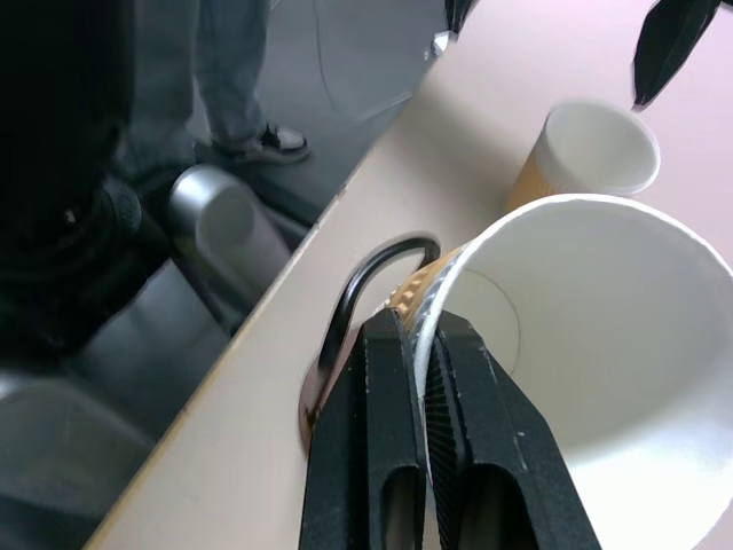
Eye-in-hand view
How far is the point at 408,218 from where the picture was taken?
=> about 12.4 inches
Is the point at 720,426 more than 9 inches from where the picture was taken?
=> no
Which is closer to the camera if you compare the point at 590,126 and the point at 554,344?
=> the point at 554,344
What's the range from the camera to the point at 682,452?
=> about 4.1 inches
